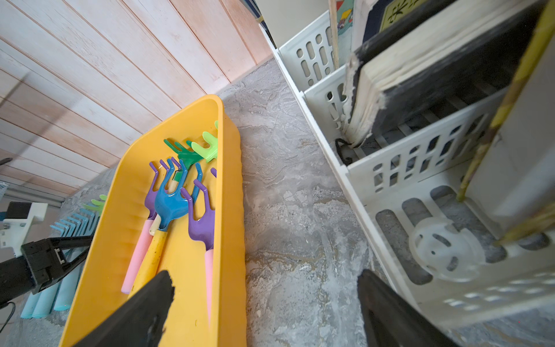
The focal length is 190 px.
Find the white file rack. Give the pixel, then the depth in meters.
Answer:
(421, 168), 0.156 meters

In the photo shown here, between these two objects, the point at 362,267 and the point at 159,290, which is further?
the point at 362,267

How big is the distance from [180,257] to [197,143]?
0.181 m

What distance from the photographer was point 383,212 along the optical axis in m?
0.183

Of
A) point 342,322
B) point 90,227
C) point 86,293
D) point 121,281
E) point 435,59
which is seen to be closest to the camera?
point 435,59

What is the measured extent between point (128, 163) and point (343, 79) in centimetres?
38.3

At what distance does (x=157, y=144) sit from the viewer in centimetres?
36.0

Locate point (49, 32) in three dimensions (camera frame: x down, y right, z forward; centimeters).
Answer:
(-22.9, -38.5, 34.1)

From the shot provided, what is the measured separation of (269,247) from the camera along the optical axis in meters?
0.230

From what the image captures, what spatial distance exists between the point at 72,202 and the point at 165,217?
0.552 m

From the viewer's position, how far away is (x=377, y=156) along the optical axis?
0.124 metres

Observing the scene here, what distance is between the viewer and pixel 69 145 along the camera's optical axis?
52.7 centimetres

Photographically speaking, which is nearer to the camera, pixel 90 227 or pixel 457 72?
pixel 457 72

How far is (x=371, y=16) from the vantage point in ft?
0.433

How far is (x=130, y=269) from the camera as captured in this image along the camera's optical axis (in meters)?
0.295

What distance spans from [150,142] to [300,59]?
0.956 ft

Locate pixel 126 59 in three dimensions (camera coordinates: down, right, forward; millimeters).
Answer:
(-211, -284, 390)

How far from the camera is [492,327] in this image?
129 mm
